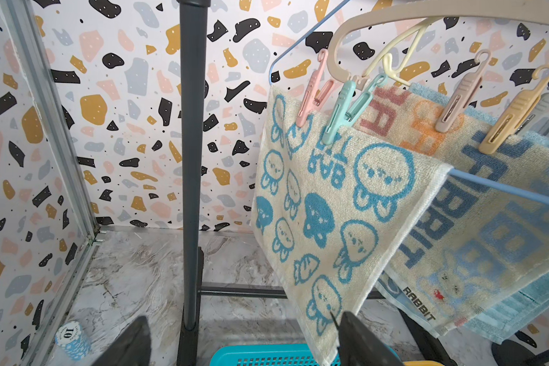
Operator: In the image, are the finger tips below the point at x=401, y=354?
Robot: Nope.
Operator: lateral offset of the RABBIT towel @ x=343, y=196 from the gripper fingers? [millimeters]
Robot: Right by 95 millimeters.
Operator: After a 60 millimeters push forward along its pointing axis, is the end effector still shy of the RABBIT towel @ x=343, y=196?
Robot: Yep.
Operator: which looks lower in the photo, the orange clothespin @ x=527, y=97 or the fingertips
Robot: The fingertips.
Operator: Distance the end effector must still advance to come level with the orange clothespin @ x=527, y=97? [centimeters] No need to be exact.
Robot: 17 centimeters.
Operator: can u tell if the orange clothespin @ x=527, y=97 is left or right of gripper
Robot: Right.
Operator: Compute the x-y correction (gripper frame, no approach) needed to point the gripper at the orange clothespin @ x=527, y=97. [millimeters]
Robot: Right by 260 millimeters / up by 59 millimeters.
